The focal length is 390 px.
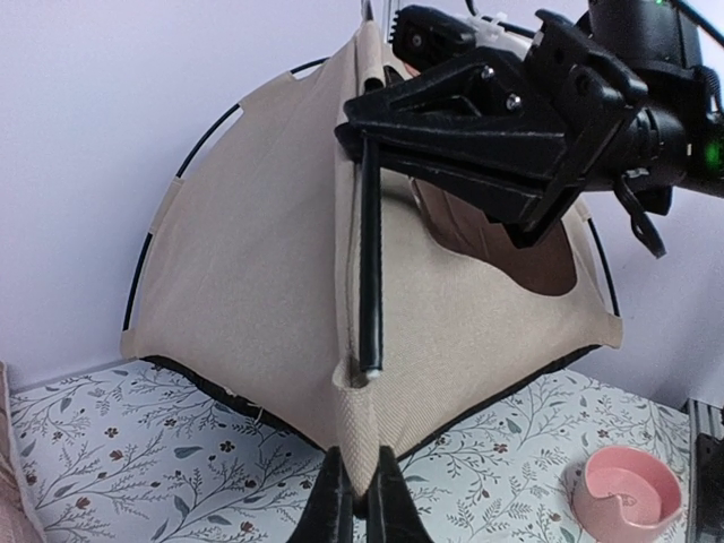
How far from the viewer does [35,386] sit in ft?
1.297

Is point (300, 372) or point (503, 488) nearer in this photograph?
point (300, 372)

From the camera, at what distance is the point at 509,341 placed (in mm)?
161

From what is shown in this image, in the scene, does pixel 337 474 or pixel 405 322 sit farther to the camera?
pixel 405 322

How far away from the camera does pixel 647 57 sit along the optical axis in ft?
0.462

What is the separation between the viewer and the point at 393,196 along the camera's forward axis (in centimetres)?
14.7

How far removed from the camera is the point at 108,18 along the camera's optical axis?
366 mm

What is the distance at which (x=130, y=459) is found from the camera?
32.5cm

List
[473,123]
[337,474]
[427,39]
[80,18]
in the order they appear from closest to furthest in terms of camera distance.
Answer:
1. [337,474]
2. [473,123]
3. [427,39]
4. [80,18]

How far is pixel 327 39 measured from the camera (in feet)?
2.117

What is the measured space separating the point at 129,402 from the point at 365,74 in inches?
18.45

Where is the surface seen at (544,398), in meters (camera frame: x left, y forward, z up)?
(-0.273, 0.500, -0.195)

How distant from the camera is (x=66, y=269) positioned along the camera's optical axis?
421mm

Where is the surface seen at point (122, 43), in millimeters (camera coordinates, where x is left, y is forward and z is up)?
(319, 395, 301)

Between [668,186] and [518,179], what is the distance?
0.404 feet

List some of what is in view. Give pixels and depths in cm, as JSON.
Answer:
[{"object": "thin black pole", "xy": [370, 260], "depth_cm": 10.1}]

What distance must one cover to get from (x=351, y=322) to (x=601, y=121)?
10.6cm

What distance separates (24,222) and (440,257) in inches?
20.06
